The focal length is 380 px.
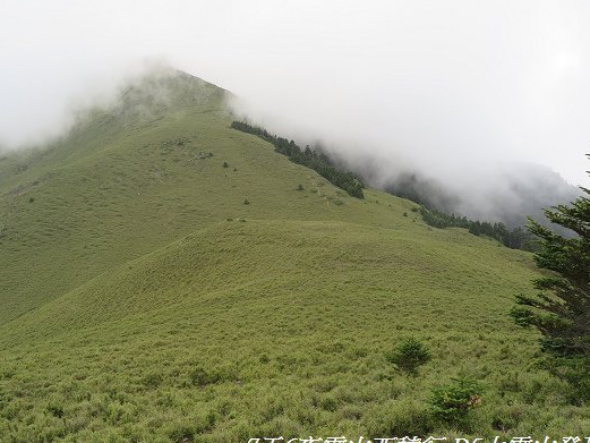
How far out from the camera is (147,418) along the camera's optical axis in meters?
11.3

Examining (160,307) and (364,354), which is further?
(160,307)

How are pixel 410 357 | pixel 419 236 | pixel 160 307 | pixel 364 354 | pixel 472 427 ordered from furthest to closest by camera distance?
pixel 419 236, pixel 160 307, pixel 364 354, pixel 410 357, pixel 472 427

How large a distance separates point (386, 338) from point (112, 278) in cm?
3386

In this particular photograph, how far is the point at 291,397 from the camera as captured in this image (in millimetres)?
12274

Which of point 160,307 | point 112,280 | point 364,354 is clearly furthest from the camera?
point 112,280

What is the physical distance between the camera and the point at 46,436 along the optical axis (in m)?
10.7

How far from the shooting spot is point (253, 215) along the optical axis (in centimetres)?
7169

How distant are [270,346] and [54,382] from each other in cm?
1000

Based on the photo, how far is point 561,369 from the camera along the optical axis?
1291 cm

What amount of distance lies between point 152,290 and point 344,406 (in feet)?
94.9

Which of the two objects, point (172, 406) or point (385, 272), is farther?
point (385, 272)

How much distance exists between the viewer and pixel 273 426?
10.0 metres

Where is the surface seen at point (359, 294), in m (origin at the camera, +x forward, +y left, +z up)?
(28.66, -4.56, -5.46)

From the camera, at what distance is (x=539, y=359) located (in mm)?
14187

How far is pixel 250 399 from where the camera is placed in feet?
40.8

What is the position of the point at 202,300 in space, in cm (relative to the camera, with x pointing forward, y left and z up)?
(2980, 761, -649)

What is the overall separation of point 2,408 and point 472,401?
16007mm

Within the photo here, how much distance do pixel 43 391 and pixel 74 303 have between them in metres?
26.3

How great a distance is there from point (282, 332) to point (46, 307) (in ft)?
108

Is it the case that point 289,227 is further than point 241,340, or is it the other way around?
point 289,227

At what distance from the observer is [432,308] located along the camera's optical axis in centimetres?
2619

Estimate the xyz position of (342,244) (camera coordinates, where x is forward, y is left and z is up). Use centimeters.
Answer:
(4147, -477, -259)
